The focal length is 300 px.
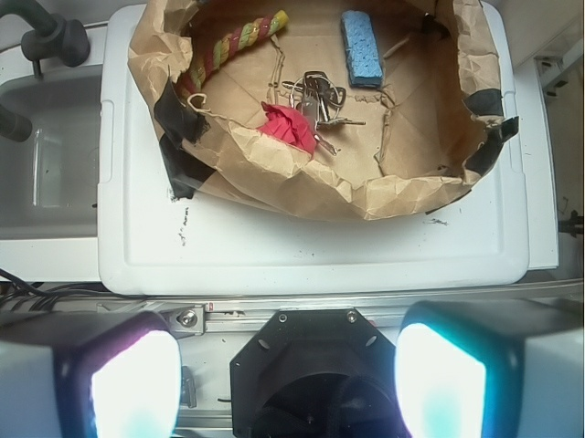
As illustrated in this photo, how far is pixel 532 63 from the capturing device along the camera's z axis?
28.7 cm

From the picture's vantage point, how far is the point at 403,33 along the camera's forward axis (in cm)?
28.9

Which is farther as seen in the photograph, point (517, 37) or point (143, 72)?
point (517, 37)

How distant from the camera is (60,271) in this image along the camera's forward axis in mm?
288

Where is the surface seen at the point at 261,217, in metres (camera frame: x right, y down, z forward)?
(-0.015, -0.005, 0.285)

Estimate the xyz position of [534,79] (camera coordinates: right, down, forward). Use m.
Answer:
(0.269, -0.151, 0.286)

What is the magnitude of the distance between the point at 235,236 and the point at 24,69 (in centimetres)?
30.2

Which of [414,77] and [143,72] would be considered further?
[414,77]

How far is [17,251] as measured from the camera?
0.290 meters

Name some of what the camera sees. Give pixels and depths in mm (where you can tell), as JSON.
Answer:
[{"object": "rope", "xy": [239, 38]}, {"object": "red wad", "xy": [291, 128], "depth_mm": 243}, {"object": "sponge", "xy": [362, 47], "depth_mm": 272}, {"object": "bag", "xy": [302, 187], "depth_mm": 195}]

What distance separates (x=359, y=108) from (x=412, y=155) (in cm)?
6.8

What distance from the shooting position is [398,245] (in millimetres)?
282

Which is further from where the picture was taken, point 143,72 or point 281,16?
point 281,16

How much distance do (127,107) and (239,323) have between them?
23.8 cm

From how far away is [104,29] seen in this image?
30.0 cm

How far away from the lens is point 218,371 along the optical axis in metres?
0.278

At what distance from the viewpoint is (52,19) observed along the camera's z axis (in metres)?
0.255

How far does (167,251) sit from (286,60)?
21.9 cm
